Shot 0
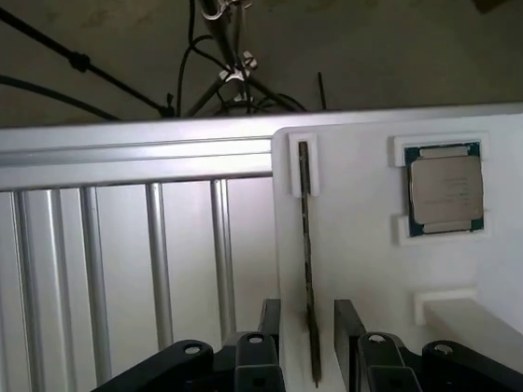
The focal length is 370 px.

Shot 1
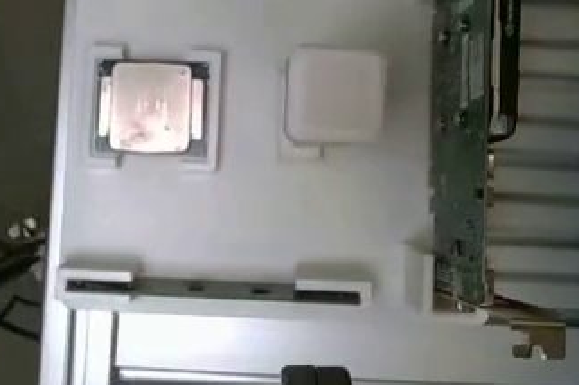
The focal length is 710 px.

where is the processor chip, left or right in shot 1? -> left
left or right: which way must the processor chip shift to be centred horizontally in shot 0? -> left
